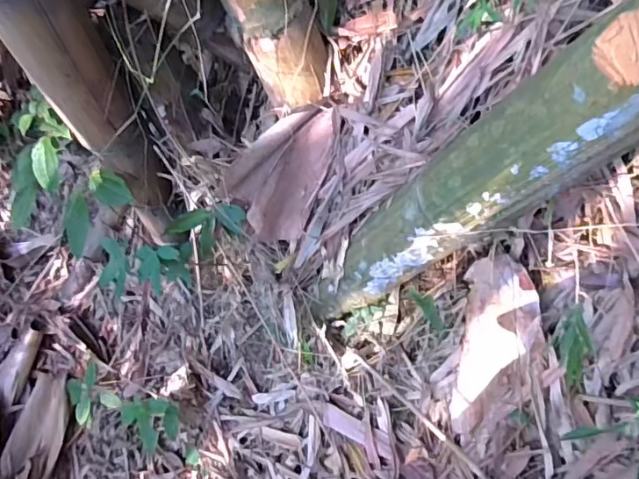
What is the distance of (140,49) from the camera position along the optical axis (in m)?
0.924

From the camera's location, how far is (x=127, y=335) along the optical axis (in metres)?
1.885

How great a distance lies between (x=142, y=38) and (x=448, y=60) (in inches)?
22.17

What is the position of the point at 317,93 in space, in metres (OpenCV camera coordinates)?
(-0.004, -0.294, 1.021)

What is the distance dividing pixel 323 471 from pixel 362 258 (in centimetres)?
54.2

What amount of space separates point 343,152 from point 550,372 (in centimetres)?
55.7

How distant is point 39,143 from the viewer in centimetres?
105.0

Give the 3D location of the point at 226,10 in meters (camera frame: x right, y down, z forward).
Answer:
(-0.171, -0.419, 0.930)

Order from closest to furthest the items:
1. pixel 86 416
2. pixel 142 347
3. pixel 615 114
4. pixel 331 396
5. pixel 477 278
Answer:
pixel 615 114 → pixel 477 278 → pixel 331 396 → pixel 86 416 → pixel 142 347

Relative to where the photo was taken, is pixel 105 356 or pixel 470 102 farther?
pixel 105 356

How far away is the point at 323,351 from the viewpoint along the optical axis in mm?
1182

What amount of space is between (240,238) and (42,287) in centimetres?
147.9

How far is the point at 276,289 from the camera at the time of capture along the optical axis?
43.03 inches

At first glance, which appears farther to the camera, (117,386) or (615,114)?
(117,386)

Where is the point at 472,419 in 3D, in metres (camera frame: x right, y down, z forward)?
(0.301, 0.354, 0.998)

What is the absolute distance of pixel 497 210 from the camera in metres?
0.692

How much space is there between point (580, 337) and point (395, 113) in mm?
496

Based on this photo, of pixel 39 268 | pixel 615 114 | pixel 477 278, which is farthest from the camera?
pixel 39 268

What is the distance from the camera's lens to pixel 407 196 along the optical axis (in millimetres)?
813

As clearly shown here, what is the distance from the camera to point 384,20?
3.179 ft

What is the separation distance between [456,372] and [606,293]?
12.55 inches

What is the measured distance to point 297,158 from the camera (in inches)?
39.97

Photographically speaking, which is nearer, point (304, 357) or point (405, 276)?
point (405, 276)
